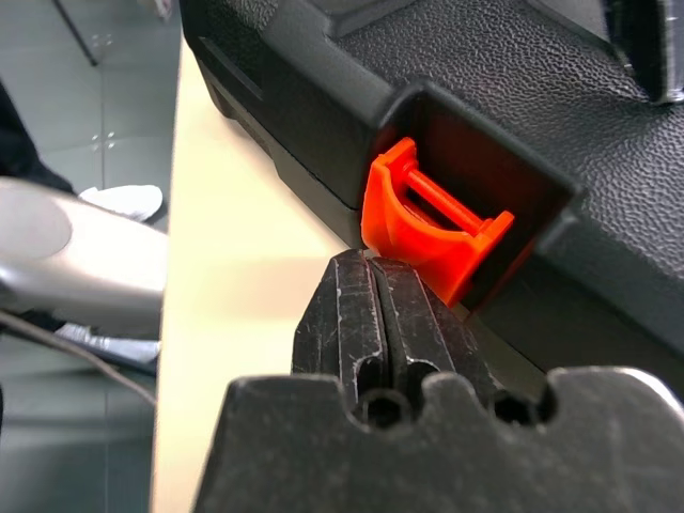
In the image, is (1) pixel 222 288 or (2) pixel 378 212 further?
(1) pixel 222 288

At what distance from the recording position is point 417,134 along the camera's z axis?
92 mm

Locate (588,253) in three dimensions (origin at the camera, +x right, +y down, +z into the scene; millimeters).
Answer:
(44, 0, 73)

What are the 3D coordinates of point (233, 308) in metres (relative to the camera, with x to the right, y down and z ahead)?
(-0.030, 0.016, 0.124)

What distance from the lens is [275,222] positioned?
14.1cm

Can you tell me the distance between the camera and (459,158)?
0.284 feet

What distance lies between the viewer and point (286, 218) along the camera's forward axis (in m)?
0.143

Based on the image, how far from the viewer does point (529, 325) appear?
86 millimetres

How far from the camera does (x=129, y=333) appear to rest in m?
0.377

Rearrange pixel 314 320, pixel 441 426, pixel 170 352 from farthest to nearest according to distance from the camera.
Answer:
pixel 170 352 → pixel 314 320 → pixel 441 426

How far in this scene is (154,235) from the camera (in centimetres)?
36.0

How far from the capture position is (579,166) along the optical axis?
3.01 inches

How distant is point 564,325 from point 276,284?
0.259ft

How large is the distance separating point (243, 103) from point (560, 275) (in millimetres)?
99

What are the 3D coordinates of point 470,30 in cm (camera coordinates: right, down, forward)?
(3.0, -5.0, 9.4)

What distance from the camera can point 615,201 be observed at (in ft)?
0.245

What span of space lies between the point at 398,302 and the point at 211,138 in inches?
4.65

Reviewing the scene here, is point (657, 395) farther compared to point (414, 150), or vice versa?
point (414, 150)

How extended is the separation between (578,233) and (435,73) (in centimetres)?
4.2

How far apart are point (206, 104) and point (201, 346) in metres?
0.102

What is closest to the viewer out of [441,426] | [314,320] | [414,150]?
[441,426]

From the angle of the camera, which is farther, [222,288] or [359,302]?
[222,288]
